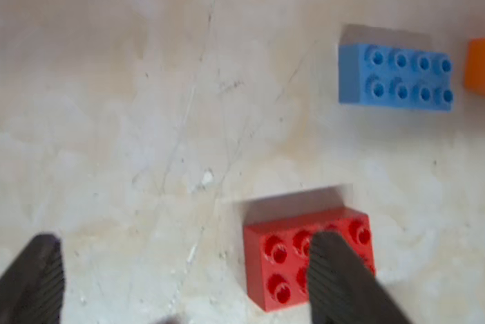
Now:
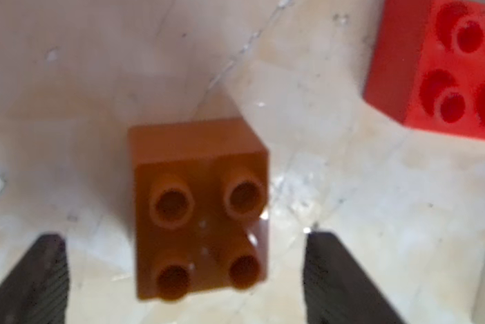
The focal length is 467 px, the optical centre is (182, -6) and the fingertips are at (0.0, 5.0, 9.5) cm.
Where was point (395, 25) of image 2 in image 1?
[250, 250]
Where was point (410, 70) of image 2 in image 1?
[260, 277]
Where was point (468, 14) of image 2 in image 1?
[275, 243]
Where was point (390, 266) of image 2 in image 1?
out of view
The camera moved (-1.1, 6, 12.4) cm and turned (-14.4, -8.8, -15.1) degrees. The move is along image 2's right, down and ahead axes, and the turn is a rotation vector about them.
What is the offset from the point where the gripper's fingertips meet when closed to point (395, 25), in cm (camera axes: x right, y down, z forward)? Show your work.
Match in image 1: (250, 250)
Lens distortion: small
Corrected for the turn = (250, 250) rotated by (14.4, 8.8, 15.1) degrees = (264, 135)
Parallax in x = 264 - 395 = -131 px
Pixels from centre = 264 - 182 = 82 px
Depth = (focal length * move right - pixels from centre * move ahead) / parallax = (467 * (-1.1) - 82 * 12.4) / (-131) = (-513.7 - 1016.8) / (-131) = -1530.5 / (-131) = 11.7 cm
Right of the camera = (x - centre x) * depth / focal length = (395 - 182) * 11.7 / 467 = 5.3 cm
Down from the camera = (y - centre y) * depth / focal length = (25 - (-6)) * 11.7 / 467 = 0.8 cm
Offset = (right, down, depth) - fingertips = (5.3, 0.8, 11.7) - (0.0, 5.0, 9.5) = (5.3, -4.2, 2.2) cm
Between the fingers? no
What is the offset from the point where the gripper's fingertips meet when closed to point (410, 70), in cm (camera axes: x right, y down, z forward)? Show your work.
Match in image 1: (260, 277)
Lens distortion: small
Corrected for the turn = (260, 277) rotated by (14.4, 8.8, 15.1) degrees = (266, 159)
Parallax in x = 266 - 410 = -144 px
Pixels from centre = 266 - 182 = 84 px
Depth = (focal length * move right - pixels from centre * move ahead) / parallax = (467 * (-1.1) - 84 * 12.4) / (-144) = (-513.7 - 1041.6) / (-144) = -1555.3 / (-144) = 10.8 cm
Right of the camera ~ 5.3 cm
Down from the camera ~ 1.6 cm
Offset = (right, down, depth) - fingertips = (5.3, 1.6, 10.8) - (0.0, 5.0, 9.5) = (5.3, -3.4, 1.3) cm
Between the fingers? no
